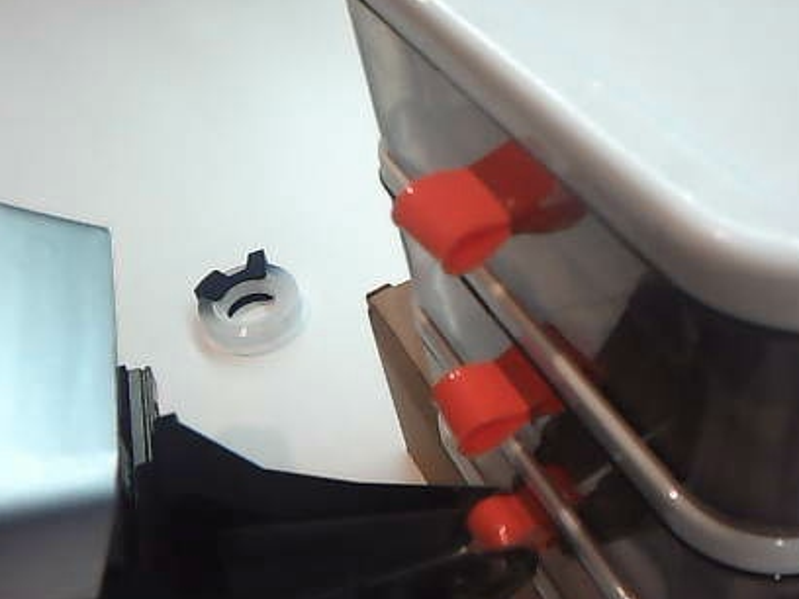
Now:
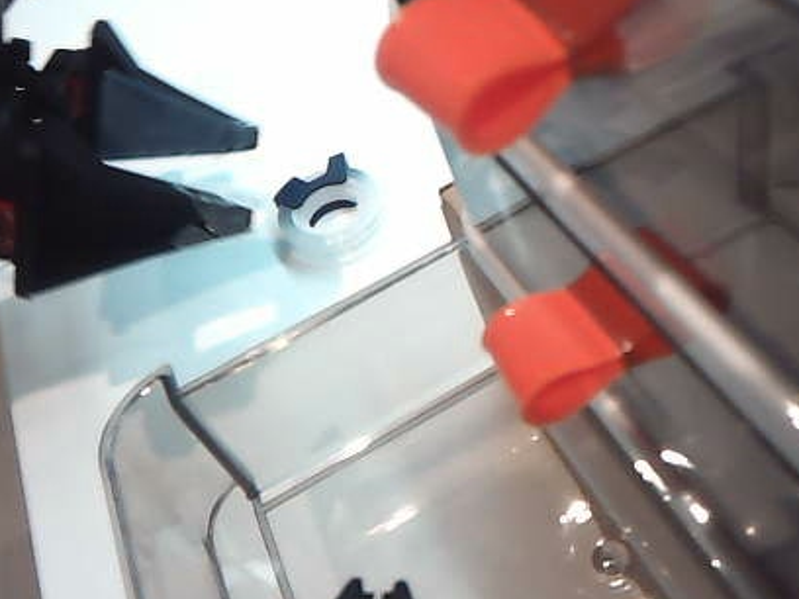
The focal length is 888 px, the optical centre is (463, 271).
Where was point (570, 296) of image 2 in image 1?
[496, 366]
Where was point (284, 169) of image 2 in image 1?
[203, 262]
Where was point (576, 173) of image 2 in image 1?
[508, 286]
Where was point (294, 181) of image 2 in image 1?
[216, 273]
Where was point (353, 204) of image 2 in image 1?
[270, 298]
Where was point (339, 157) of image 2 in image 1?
[259, 254]
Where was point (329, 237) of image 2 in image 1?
[247, 328]
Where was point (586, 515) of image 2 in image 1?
hidden
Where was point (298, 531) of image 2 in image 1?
hidden
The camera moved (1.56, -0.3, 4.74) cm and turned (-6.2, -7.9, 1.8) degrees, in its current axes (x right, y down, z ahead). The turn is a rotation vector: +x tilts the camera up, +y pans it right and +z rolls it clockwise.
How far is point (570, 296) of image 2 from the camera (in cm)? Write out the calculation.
In image 1: (496, 366)
Lens distortion: small
Corrected for the turn = (496, 366) rotated by (6.2, 7.9, -1.8) degrees = (621, 267)
Parallax in x = 621 - 570 = 51 px
Pixels from centre = 621 - 463 = 158 px
Depth = (focal length * move right - pixels from centre * move ahead) / parallax = (888 * 1.56 - 158 * 4.74) / 51 = (1385.28 - 748.92) / 51 = 636.36 / 51 = 12.5 cm
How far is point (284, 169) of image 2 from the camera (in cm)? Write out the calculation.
In image 1: (203, 262)
Lens distortion: small
Corrected for the turn = (203, 262) rotated by (6.2, 7.9, -1.8) degrees = (329, 173)
Parallax in x = 329 - 284 = 45 px
Pixels from centre = 329 - 463 = -134 px
Depth = (focal length * move right - pixels from centre * move ahead) / parallax = (888 * 1.56 - (-134) * 4.74) / 45 = (1385.28 - (-635.16)) / 45 = 2020.44 / 45 = 44.9 cm
